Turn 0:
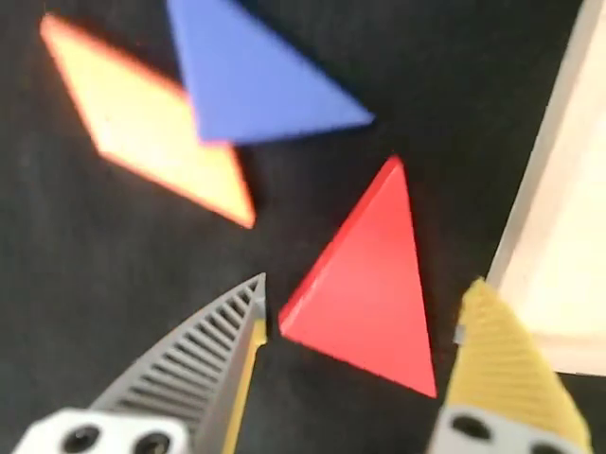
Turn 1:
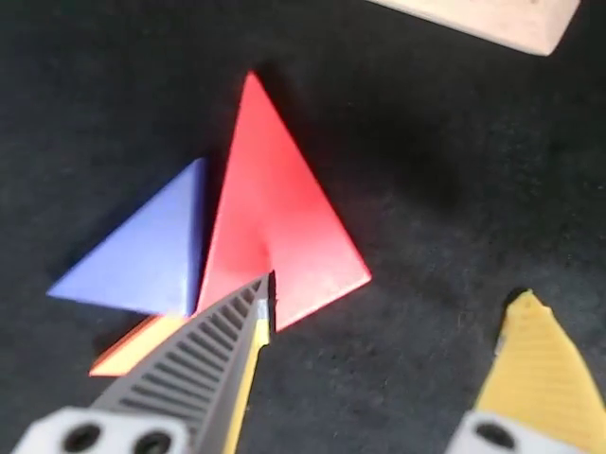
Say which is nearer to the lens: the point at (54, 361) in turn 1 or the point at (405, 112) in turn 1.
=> The point at (405, 112) in turn 1
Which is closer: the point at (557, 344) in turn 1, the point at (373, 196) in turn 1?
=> The point at (557, 344) in turn 1
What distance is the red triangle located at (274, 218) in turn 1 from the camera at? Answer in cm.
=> Roughly 13.5 centimetres
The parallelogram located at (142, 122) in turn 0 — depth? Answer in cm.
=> Roughly 11.7 centimetres
